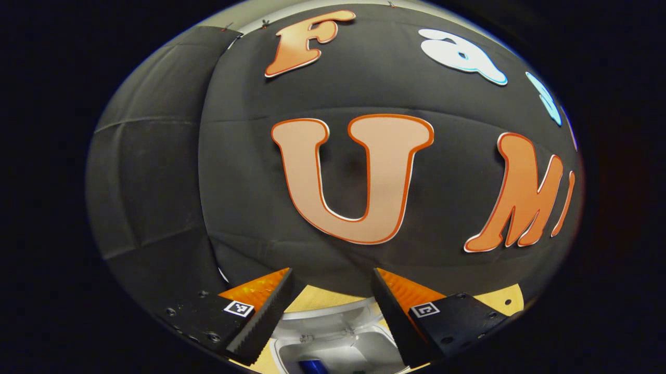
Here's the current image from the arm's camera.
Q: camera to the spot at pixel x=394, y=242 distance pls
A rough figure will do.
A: ~35 cm
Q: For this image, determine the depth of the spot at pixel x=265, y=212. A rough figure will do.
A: ~45 cm
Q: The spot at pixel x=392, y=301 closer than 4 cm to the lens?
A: no
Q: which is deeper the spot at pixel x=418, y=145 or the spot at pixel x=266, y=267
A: the spot at pixel x=266, y=267
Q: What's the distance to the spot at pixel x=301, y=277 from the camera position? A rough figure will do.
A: ~53 cm
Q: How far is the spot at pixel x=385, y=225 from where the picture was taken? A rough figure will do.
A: ~33 cm
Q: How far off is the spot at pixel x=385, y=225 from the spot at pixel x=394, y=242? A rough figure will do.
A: ~6 cm
